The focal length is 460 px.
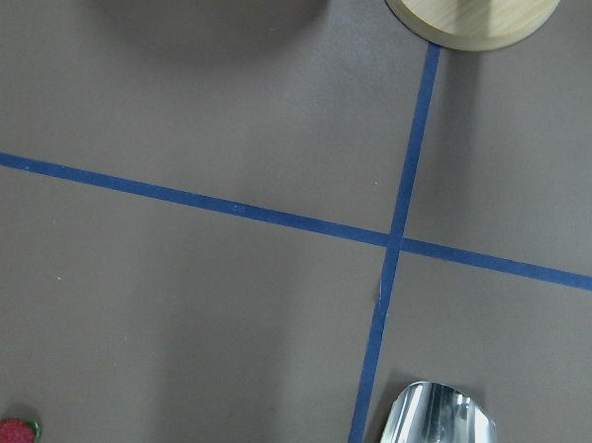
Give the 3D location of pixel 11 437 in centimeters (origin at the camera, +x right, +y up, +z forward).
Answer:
(-20.0, -15.2, 32.2)

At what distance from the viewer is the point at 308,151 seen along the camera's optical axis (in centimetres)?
35.4

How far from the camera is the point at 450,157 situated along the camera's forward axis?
35.2 cm

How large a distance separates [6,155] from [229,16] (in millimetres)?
207

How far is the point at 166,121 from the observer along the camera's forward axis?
0.358 m

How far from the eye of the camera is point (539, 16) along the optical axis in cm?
34.7

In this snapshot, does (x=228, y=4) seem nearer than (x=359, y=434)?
No

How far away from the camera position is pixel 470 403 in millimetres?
329

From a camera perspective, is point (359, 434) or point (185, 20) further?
point (185, 20)

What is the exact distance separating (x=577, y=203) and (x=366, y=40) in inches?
8.13

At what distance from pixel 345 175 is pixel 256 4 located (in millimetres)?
156

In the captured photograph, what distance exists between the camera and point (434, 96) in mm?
356

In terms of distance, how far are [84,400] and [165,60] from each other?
268mm

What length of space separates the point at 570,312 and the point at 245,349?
0.809ft

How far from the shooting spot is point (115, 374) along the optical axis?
345 mm

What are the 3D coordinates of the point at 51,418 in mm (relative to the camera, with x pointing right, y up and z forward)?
(-182, -148, 343)

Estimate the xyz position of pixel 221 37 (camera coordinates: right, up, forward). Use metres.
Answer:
(-0.059, 0.147, 0.362)

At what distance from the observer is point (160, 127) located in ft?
1.174

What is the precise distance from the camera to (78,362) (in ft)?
1.135

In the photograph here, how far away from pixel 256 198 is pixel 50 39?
0.690 ft

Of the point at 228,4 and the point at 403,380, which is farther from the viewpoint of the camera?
the point at 228,4
